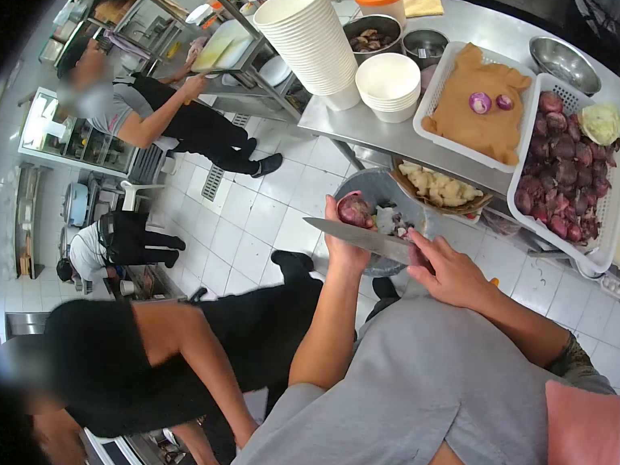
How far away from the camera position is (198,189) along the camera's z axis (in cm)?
222.9

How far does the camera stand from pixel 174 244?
7.770ft

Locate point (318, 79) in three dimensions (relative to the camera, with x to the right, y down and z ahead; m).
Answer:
(0.005, -0.330, 0.464)

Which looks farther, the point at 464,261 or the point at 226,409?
the point at 226,409

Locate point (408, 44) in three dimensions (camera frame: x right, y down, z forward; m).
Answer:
(0.236, -0.510, 0.486)

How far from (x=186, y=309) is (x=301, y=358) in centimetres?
26.2

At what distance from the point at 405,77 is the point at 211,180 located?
207.9 cm

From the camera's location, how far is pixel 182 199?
2358 millimetres

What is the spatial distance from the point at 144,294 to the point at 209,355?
212.8 centimetres

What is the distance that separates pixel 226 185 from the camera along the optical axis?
2073mm

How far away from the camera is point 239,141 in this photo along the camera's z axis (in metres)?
1.793

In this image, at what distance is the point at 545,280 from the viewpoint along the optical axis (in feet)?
3.279

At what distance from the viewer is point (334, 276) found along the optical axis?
397 mm

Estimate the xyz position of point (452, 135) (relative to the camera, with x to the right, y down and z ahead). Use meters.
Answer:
(0.306, -0.218, 0.450)

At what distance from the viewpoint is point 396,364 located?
0.856ft

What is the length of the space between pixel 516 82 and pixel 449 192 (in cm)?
41.6

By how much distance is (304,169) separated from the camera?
67.29 inches

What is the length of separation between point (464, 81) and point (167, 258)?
9.308ft

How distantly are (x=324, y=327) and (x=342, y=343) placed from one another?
0.040 meters
